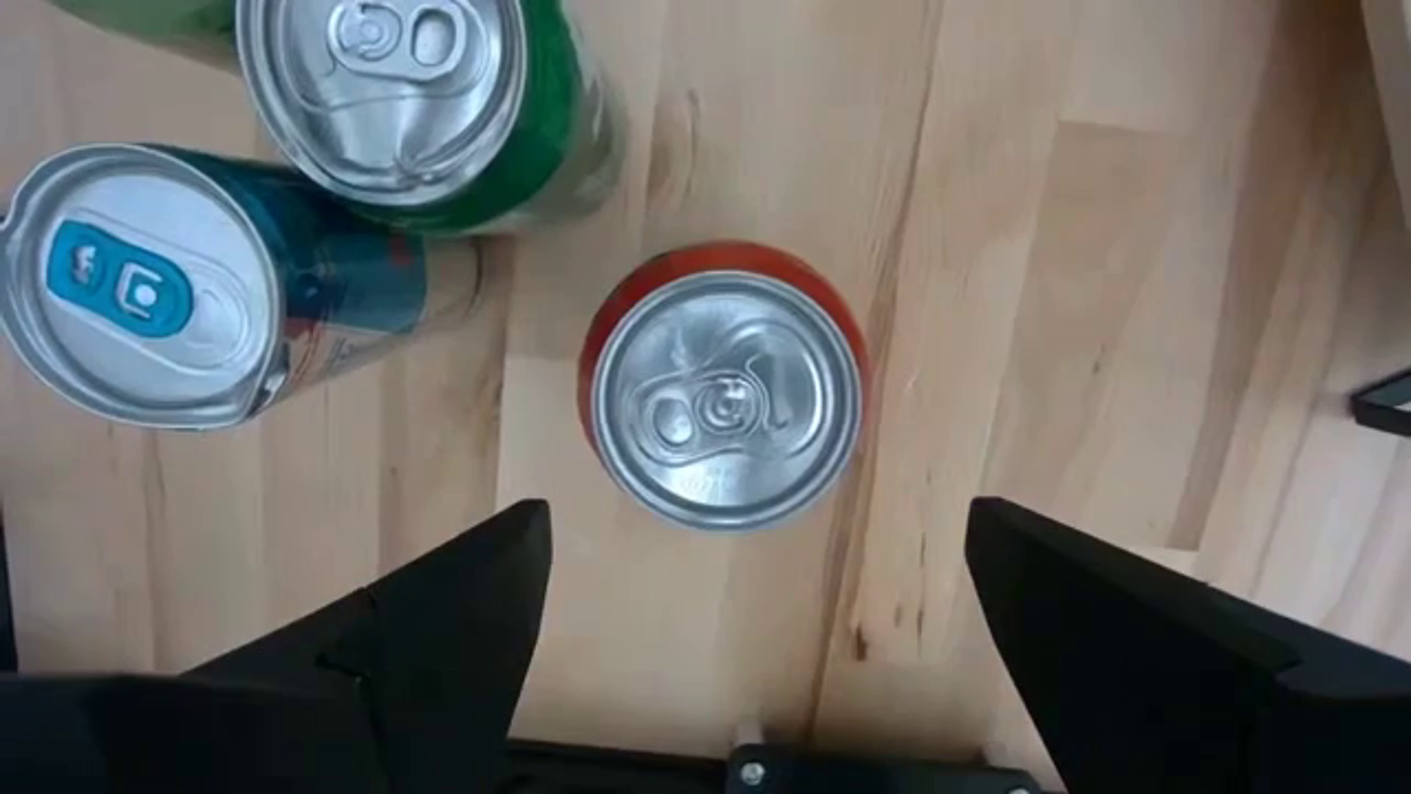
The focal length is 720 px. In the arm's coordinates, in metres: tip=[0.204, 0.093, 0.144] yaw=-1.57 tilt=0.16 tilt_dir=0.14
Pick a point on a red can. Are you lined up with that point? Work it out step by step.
Red can: pixel (726, 409)
Spot straight below the gripper: (761, 458)
Gap right in the image ≈ -0.007 m
Gap up in the image ≈ 0.011 m
Image right, in the arm's axes = (cos(yaw), sin(yaw)) = (cos(-1.57), sin(-1.57)) = (0.001, -1.000)
Image up, in the arm's axes = (-sin(yaw), cos(yaw)) = (1.000, 0.001)
Move = gap right × image right + gap up × image up = -0.007 × (0.001, -1.000) + 0.011 × (1.000, 0.001) = (0.011, 0.007) m
Target = tip + move = (0.204, 0.093) + (0.011, 0.007) = (0.215, 0.100) m
Distance to move = √(0.011² + 0.007²) = 0.013 m
Lined up (within 0.02 m)? 0.013 < 0.02, so yes
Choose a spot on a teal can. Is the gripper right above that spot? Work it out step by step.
Teal can: pixel (155, 274)
Spot straight below the gripper: (761, 458)
Gap right in the image ≈ -0.109 m
Gap up in the image ≈ 0.037 m
Image right, in the arm's axes = (cos(yaw), sin(yaw)) = (cos(-1.57), sin(-1.57)) = (0.001, -1.000)
Image up, in the arm's axes = (-sin(yaw), cos(yaw)) = (1.000, 0.001)
Move = gap right × image right + gap up × image up = -0.109 × (0.001, -1.000) + 0.037 × (1.000, 0.001) = (0.037, 0.109) m
Target = tip + move = (0.204, 0.093) + (0.037, 0.109) = (0.241, 0.202) m
Distance to move = √(0.037² + 0.109²) = 0.115 m
Lined up (within 0.02 m)? 0.115 ≥ 0.02, so no
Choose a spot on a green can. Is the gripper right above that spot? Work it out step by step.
Green can: pixel (422, 91)
Spot straight below the gripper: (761, 458)
Gap right in the image ≈ -0.061 m
Gap up in the image ≈ 0.068 m
Image right, in the arm's axes = (cos(yaw), sin(yaw)) = (cos(-1.57), sin(-1.57)) = (0.001, -1.000)
Image up, in the arm's axes = (-sin(yaw), cos(yaw)) = (1.000, 0.001)
Move = gap right × image right + gap up × image up = -0.061 × (0.001, -1.000) + 0.068 × (1.000, 0.001) = (0.068, 0.061) m
Target = tip + move = (0.204, 0.093) + (0.068, 0.061) = (0.272, 0.154) m
Distance to move = √(0.068² + 0.061²) = 0.091 m
Lined up (within 0.02 m)? 0.091 ≥ 0.02, so no
